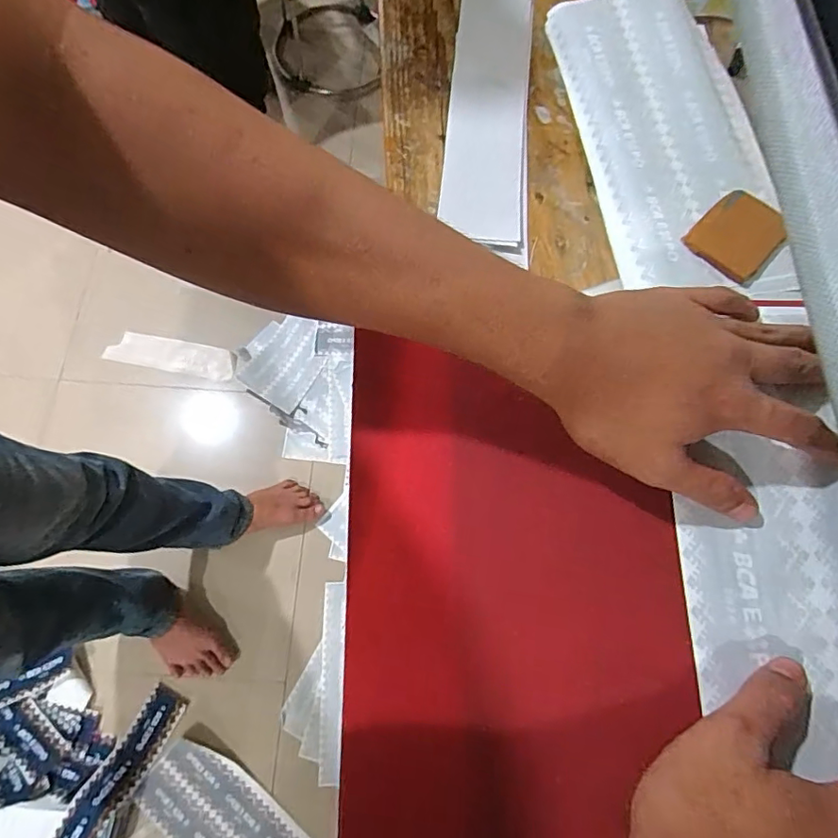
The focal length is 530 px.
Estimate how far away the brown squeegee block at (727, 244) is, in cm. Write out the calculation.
Opposite edges: (764, 202), (712, 267)
Actual size ~ 7.4 cm
Size in pixels = sqrt((764 - 712)**2 + (267 - 202)**2) = 83 px
Depth = focal length * actual size / size in pixels = 530 * 7.4 / 83 = 47.3 cm
